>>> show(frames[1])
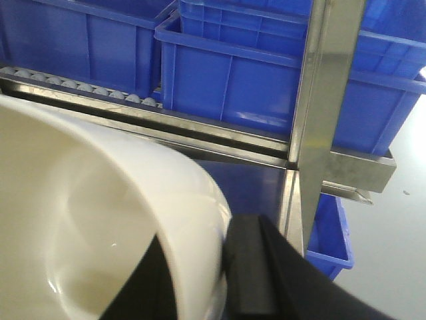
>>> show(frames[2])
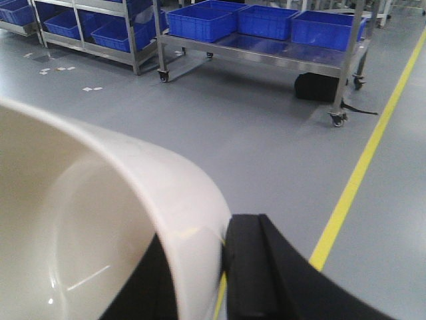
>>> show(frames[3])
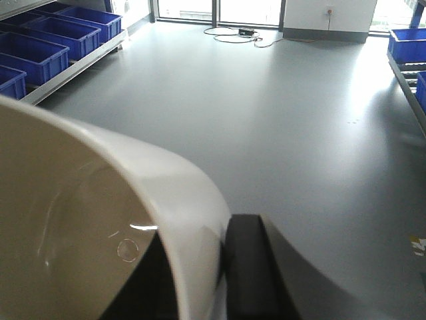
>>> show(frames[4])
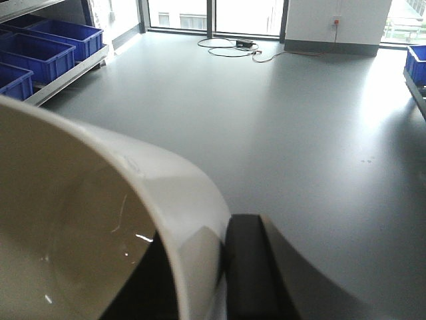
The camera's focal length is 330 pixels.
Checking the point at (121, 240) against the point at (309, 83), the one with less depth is the point at (121, 240).
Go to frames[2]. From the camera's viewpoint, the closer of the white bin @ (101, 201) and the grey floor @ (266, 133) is the white bin.
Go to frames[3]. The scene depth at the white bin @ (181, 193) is 0.098 m.
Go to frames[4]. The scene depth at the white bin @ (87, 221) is 0.171 m.
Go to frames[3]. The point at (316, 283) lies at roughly 0.077 m from the camera.
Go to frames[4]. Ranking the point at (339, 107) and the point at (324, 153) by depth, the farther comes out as the point at (339, 107).
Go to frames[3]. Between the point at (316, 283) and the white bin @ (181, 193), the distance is 0.043 m.
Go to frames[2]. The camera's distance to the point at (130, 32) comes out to 2.617 m.
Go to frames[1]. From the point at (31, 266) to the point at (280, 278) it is 0.137 m.
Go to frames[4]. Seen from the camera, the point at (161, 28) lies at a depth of 3.919 m.
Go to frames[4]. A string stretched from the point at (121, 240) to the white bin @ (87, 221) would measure 0.020 m.
